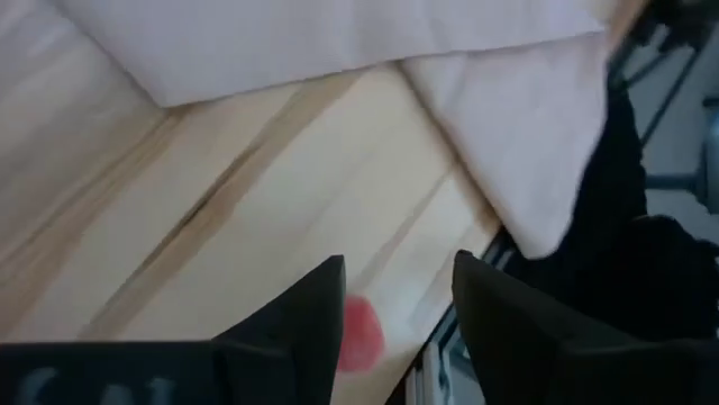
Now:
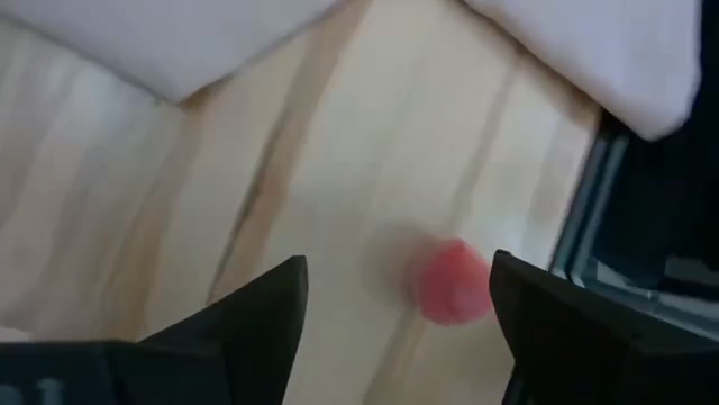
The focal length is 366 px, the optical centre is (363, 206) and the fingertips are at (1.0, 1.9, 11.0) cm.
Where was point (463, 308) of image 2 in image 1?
[353, 359]
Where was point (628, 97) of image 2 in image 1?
[523, 224]
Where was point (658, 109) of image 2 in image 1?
[540, 239]
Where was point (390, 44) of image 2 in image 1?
[360, 120]
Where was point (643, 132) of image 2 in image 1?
[526, 253]
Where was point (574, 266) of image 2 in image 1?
[447, 344]
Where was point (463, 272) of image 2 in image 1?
[360, 329]
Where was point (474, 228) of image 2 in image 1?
[379, 293]
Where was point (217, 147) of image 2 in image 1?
[182, 156]
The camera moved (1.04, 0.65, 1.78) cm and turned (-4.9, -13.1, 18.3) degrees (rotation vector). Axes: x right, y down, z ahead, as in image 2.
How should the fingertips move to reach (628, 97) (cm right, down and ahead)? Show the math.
Match in image 1: (523, 224)
Lens distortion: small, but the shift is too small to rely on once the turn is undone
Depth by eye ~ 17.2 cm
Right of the camera ~ 12.7 cm
Down from the camera ~ -5.2 cm
Offset = (right, down, depth) - fingertips = (12.7, -5.2, 17.2) - (1.0, 1.9, 11.0) = (11.7, -7.1, 6.2) cm
Is that point where the fingertips would close? no
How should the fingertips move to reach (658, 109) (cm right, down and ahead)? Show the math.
Match in image 1: (540, 239)
Lens distortion: small
With the camera's turn undone = (540, 239) rotated by (4.9, 13.1, -18.3) degrees = (654, 130)
Parallax in y = 130 - 109 = 21 px
Pixels from centre = 130 - 206 = -76 px
Depth = (focal length * move down - pixels from centre * move ahead) / parallax = (366 * 0.65 - (-76) * 1.78) / 21 = (237.9 - (-135.28)) / 21 = 373.18 / 21 = 17.8 cm
Right of the camera ~ 14.6 cm
Down from the camera ~ -4.8 cm
Offset = (right, down, depth) - fingertips = (14.6, -4.8, 17.8) - (1.0, 1.9, 11.0) = (13.6, -6.7, 6.8) cm
Is that point where the fingertips would close? no
